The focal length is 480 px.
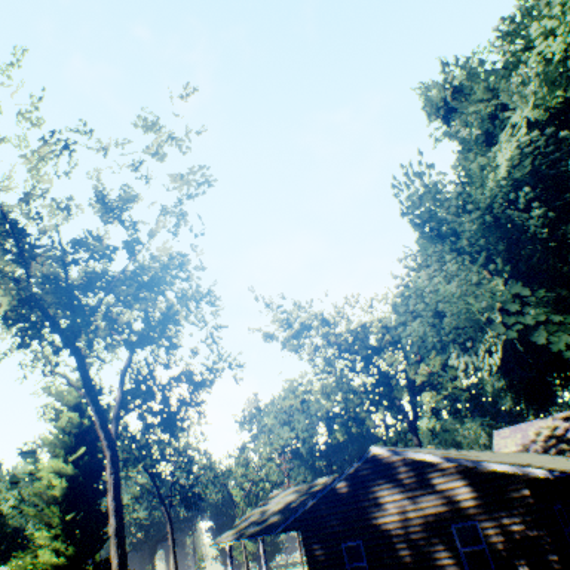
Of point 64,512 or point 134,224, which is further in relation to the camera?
point 64,512

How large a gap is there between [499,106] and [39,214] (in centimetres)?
2198

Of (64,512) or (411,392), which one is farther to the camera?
(411,392)

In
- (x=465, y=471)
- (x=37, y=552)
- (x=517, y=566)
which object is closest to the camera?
(x=517, y=566)

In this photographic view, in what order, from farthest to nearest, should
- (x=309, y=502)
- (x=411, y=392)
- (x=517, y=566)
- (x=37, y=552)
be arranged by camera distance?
(x=411, y=392), (x=37, y=552), (x=309, y=502), (x=517, y=566)

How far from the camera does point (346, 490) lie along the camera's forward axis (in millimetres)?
22130

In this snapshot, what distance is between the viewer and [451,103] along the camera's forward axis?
79.9 ft

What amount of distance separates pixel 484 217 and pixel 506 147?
11.8 ft

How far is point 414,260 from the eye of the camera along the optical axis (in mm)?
28032

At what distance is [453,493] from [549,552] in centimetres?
327

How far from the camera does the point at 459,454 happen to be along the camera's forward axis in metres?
21.6

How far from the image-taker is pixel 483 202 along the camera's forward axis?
19116 millimetres

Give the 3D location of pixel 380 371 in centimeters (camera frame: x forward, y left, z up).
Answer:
(4458, -840, -747)

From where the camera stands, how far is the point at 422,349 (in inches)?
1140

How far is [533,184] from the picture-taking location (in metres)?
18.4

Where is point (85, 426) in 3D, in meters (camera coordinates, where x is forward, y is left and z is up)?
(31.03, 13.10, -9.03)

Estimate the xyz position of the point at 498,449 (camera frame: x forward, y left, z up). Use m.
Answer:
(57.58, -23.57, -17.89)

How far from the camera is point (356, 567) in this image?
2481 cm

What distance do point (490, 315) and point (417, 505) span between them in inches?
374

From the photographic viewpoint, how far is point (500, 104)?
77.5 feet

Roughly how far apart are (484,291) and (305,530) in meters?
14.8

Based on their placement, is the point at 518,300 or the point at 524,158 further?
the point at 518,300

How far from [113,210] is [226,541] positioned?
57.3 ft
